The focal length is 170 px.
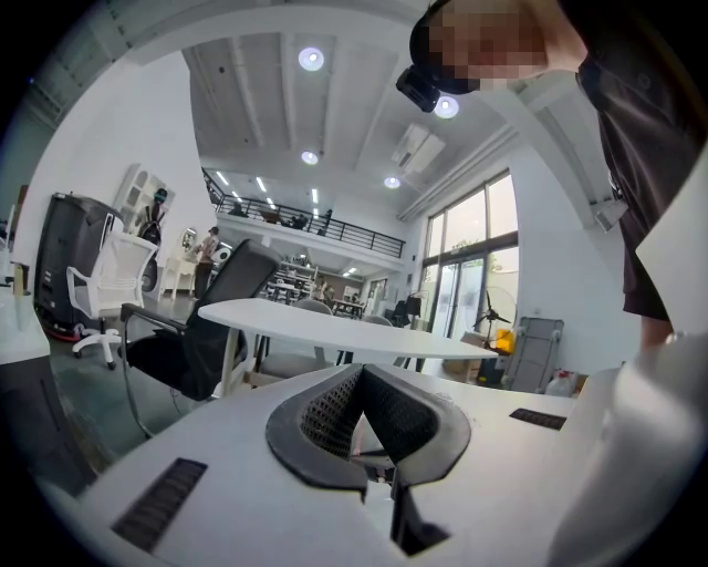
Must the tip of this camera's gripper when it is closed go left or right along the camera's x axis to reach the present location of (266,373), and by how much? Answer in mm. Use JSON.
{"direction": "left", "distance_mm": 411}

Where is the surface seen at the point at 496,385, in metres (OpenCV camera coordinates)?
(2.021, 1.515, 1.755)

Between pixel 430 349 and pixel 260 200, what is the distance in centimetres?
793.3

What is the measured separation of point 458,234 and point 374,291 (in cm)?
375.0

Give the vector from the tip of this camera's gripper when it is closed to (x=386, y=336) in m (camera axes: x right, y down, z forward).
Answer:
(0.126, 0.189, 0.602)

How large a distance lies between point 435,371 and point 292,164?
769.4 cm

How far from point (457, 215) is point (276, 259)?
5292 mm

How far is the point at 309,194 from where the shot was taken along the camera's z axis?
6179 mm

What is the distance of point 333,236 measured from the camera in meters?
6.095

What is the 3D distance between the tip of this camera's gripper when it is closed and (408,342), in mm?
602

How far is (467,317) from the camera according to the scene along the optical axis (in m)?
3.313

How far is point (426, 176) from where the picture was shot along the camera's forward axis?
4.783 meters

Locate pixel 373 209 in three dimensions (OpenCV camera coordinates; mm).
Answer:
(672, -2832, 6286)

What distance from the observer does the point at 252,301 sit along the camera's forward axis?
0.709 metres

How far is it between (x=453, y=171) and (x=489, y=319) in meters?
3.901

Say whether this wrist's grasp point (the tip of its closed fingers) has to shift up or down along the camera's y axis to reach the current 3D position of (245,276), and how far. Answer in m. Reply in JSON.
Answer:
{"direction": "up", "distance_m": 0.072}

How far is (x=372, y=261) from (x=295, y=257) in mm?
2980

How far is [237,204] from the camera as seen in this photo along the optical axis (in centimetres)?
542.4

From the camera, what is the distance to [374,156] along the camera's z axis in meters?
4.933

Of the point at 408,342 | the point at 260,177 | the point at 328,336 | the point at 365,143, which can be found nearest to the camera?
the point at 328,336

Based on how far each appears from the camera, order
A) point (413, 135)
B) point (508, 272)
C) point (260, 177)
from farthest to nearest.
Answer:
point (260, 177) > point (413, 135) > point (508, 272)

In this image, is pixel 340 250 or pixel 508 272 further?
pixel 340 250

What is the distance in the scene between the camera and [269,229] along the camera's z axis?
5.459 m

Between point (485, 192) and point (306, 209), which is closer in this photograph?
point (485, 192)

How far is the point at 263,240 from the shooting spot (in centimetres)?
546.3

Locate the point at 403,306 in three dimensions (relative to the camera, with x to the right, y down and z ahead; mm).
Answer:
(1471, 781, 5103)
